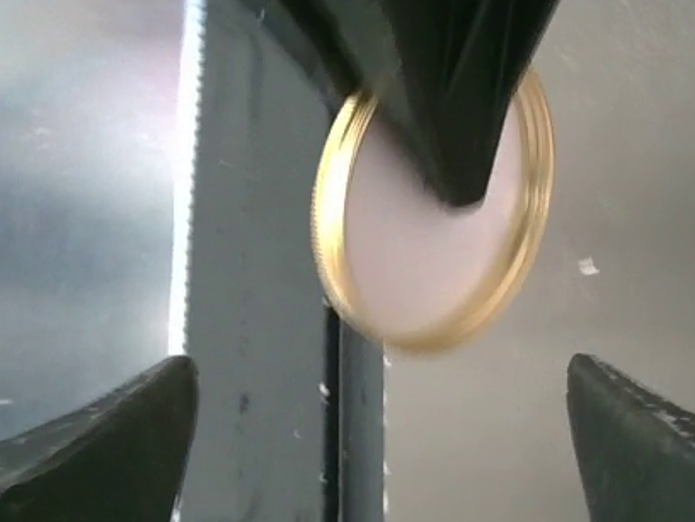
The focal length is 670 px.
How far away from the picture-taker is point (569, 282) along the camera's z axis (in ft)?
1.10

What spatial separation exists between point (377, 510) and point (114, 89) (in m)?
0.39

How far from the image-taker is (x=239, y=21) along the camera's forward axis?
1.573 feet

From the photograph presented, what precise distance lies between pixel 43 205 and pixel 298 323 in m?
0.29

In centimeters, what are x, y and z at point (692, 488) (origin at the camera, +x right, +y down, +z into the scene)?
(4.6, 3.0, 8.4)

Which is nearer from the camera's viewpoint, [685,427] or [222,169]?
[685,427]

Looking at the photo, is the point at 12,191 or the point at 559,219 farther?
the point at 12,191

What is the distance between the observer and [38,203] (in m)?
0.58

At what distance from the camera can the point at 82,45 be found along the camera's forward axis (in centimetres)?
58.2

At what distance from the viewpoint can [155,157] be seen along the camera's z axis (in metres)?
0.51

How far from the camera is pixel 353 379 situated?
0.40 meters

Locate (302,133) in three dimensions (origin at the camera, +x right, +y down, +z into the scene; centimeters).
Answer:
(-2.8, -8.2, 43.8)

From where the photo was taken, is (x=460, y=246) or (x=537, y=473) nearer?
(x=460, y=246)

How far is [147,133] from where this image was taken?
522mm

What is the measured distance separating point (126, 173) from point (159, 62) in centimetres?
8.8

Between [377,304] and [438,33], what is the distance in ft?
0.21

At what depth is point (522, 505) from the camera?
0.33 m

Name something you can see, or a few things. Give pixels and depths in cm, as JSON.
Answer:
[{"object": "lid", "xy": [433, 234], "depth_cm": 17.1}]
